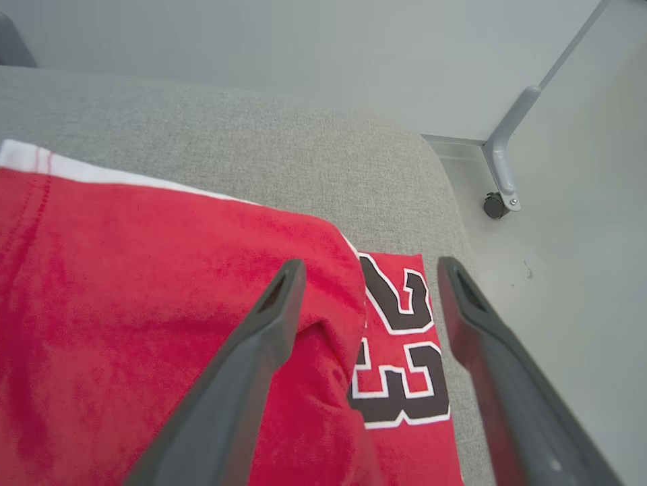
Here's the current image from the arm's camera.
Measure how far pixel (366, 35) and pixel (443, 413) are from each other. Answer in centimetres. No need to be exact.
It's about 59 cm.

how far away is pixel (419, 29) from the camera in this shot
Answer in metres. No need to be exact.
I'd estimate 0.56 m.

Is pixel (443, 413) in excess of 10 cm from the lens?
Yes

